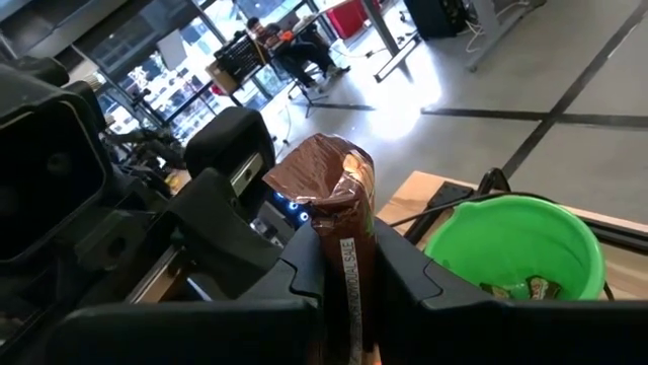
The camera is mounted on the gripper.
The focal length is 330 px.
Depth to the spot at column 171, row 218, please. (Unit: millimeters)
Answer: Around 136 mm
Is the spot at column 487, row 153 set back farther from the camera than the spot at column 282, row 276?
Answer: Yes
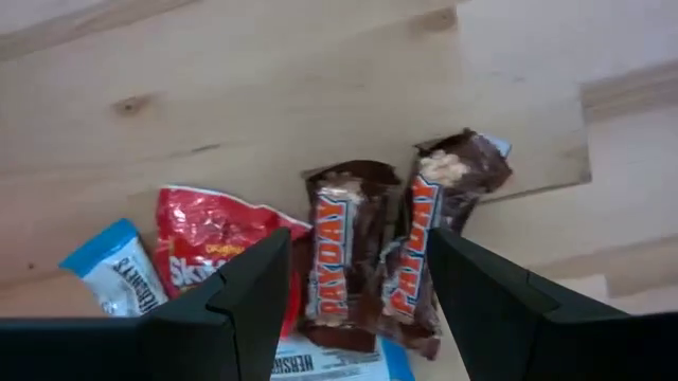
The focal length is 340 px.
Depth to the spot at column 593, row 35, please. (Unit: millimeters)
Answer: Around 140 mm
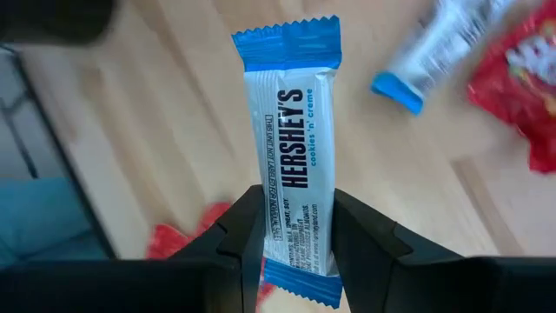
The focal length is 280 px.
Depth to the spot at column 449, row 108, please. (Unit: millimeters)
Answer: Around 163 mm
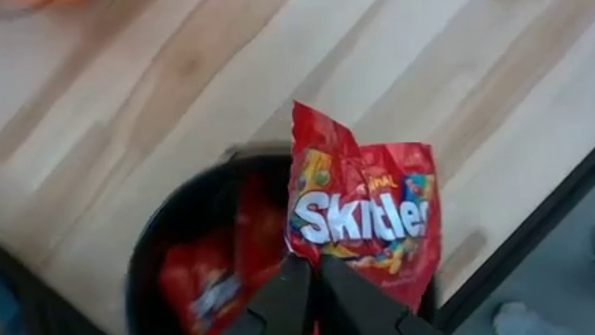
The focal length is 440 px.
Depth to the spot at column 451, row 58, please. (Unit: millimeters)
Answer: Around 320 mm
